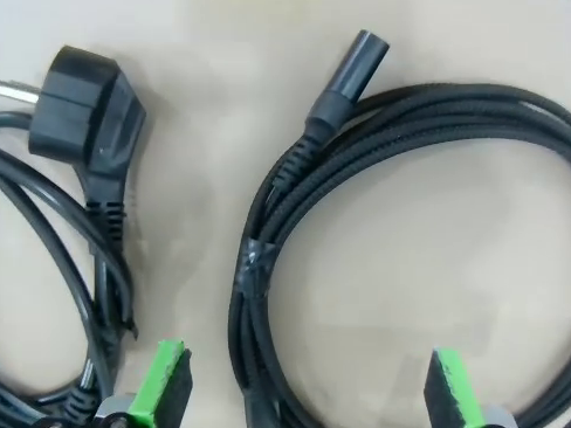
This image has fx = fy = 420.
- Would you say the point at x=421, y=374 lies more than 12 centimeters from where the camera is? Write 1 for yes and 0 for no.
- 1
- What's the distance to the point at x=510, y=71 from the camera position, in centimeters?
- 12.9 centimeters.
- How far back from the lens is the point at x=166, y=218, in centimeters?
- 14.8 centimeters.
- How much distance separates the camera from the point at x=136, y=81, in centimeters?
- 13.8 centimeters.
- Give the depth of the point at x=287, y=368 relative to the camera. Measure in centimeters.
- 15.9 centimeters.
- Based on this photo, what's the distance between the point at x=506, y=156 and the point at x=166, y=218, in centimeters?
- 12.3 centimeters.
